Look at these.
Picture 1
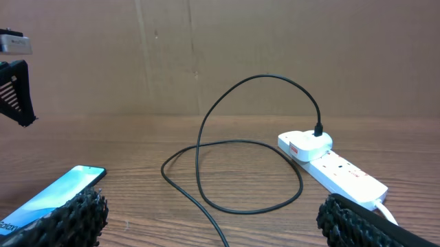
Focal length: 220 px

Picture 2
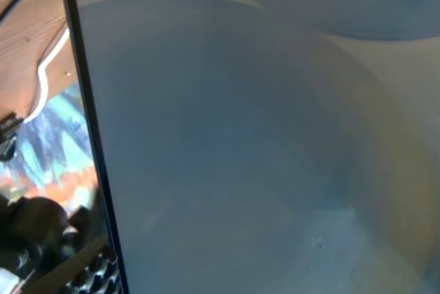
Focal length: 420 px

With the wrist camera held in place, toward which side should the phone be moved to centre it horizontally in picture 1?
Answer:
right
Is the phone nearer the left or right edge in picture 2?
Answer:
right
